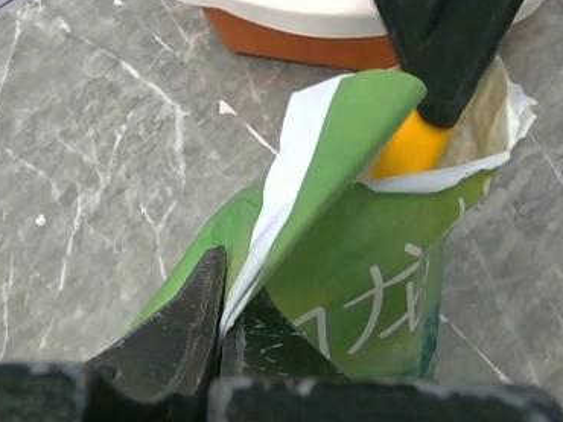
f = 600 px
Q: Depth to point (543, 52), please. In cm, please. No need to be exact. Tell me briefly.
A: Depth: 48 cm.
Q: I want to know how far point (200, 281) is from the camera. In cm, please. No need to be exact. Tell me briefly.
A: Somewhere near 12 cm.
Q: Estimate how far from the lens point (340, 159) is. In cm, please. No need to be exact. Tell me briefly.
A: Looks like 13 cm.
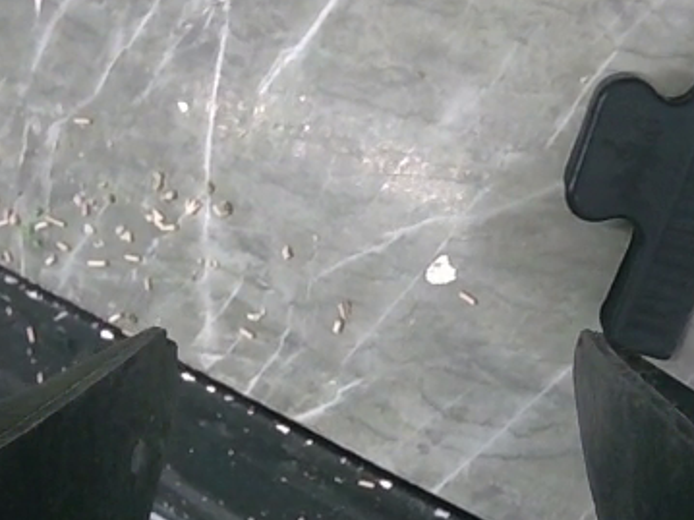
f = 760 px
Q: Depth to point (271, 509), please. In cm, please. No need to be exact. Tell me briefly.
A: Depth: 28 cm.
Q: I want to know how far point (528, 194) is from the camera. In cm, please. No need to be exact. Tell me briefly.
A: Somewhere near 21 cm.
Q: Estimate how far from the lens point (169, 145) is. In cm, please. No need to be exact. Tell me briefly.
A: Looks like 26 cm.
